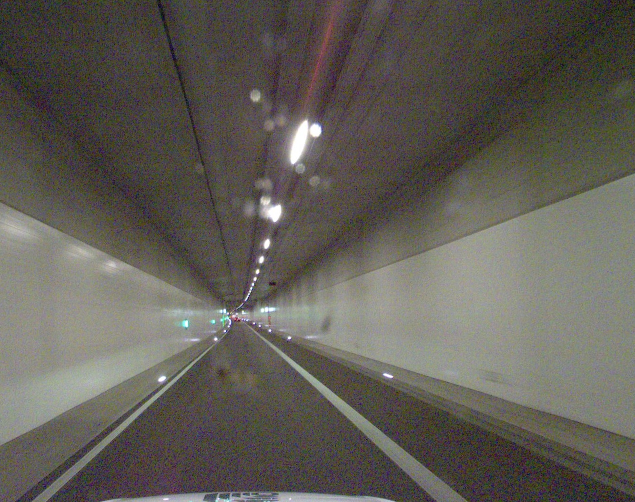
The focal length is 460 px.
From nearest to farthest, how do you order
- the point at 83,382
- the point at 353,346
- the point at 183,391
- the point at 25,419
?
the point at 25,419 → the point at 83,382 → the point at 183,391 → the point at 353,346

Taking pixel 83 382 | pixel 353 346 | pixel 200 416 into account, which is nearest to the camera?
pixel 200 416

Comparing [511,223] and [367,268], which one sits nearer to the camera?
[511,223]

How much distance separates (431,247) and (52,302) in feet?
27.6

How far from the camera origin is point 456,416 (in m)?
7.38

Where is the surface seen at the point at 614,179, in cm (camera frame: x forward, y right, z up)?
(637, 340, 76)

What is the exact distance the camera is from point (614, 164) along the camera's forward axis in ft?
21.0

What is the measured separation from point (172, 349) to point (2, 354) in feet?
45.8

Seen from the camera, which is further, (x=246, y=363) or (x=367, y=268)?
(x=367, y=268)

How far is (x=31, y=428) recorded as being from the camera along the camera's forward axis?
18.4 feet

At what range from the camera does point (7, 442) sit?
16.1ft

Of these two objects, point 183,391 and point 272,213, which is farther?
point 272,213

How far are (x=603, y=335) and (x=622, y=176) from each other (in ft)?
6.17

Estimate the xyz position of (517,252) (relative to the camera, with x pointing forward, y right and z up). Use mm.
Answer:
(8253, 3114, -97)

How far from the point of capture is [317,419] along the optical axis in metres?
6.93

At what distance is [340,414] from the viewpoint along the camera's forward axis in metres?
7.28

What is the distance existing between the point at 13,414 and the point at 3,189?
2.88m

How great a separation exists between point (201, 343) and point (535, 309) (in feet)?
78.3

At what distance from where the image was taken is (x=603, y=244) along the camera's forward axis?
21.2 ft

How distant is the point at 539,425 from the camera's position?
21.8ft

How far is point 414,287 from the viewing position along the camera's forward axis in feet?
41.5

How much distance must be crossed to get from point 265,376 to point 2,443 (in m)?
7.96

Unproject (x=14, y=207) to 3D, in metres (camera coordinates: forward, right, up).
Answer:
(5.71, -4.08, 0.60)
